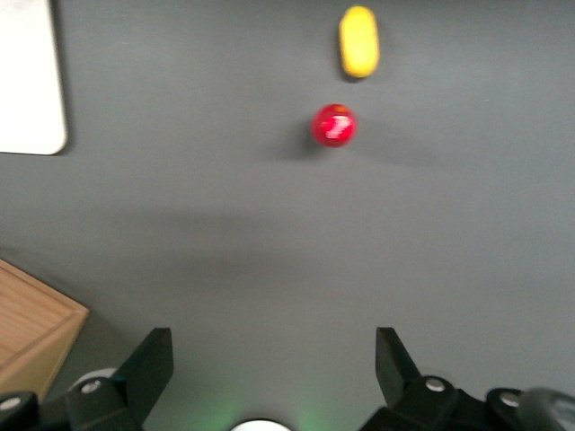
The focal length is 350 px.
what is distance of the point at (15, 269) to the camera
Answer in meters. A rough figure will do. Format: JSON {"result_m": 0.58}
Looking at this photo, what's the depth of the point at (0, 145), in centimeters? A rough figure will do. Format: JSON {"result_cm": 53}
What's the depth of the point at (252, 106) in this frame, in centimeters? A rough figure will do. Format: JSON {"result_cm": 51}
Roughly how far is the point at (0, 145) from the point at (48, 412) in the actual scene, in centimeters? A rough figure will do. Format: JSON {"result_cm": 61}
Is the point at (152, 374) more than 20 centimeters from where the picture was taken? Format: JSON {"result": false}
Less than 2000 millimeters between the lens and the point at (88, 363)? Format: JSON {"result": true}
